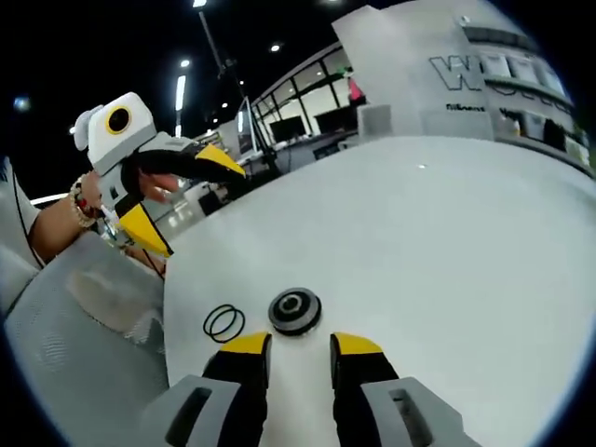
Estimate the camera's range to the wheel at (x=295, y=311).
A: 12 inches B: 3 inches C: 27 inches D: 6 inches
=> D
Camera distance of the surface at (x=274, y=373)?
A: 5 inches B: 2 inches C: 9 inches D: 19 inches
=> A
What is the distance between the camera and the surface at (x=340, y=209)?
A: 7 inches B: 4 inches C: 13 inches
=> C
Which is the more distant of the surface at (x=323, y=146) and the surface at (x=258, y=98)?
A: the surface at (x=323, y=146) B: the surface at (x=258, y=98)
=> B
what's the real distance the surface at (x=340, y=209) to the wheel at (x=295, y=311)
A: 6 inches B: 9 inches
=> B
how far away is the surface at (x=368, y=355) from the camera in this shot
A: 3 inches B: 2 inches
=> A
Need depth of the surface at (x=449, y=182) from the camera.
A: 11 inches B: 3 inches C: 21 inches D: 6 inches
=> A
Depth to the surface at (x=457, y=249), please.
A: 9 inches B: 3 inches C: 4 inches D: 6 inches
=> D
